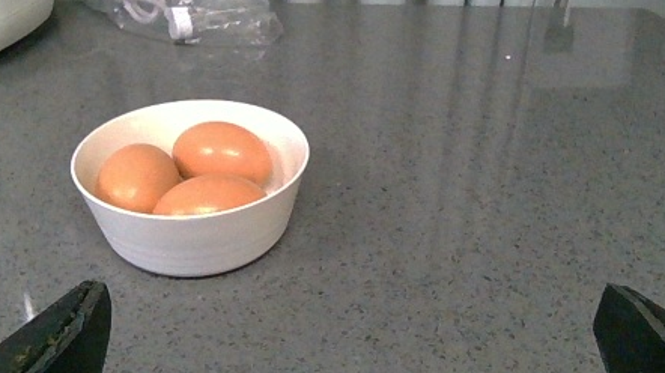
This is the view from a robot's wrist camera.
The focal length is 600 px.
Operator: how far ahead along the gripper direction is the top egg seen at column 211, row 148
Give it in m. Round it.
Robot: 0.21 m
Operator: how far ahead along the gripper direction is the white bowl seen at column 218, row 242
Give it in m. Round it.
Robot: 0.14 m
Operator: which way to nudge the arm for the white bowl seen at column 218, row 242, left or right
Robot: left
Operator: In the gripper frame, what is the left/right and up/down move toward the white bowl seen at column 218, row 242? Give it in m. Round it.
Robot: left 0.04 m; down 0.10 m
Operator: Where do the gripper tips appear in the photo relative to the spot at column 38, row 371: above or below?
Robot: above
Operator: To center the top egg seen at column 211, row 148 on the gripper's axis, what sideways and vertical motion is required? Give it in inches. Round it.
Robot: left 2 in; down 3 in
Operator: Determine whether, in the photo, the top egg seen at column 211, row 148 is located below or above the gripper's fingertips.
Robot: above
